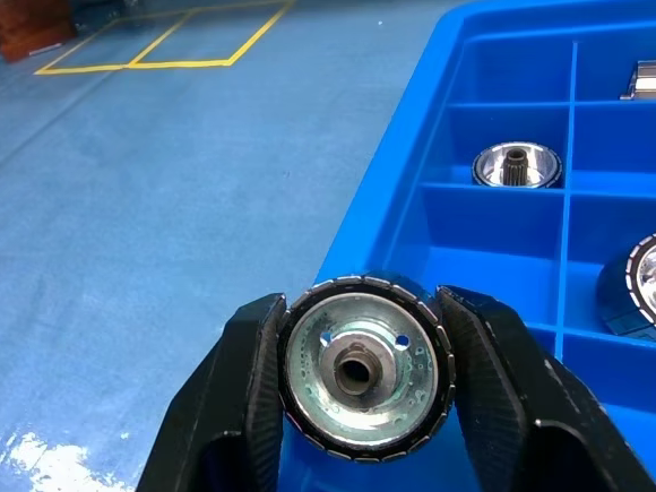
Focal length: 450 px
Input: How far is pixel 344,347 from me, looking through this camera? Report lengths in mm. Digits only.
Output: 92
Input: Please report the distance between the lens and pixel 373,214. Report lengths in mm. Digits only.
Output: 140
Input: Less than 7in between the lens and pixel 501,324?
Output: Yes
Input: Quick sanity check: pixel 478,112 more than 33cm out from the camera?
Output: No
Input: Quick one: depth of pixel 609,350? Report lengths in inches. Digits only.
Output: 5.0
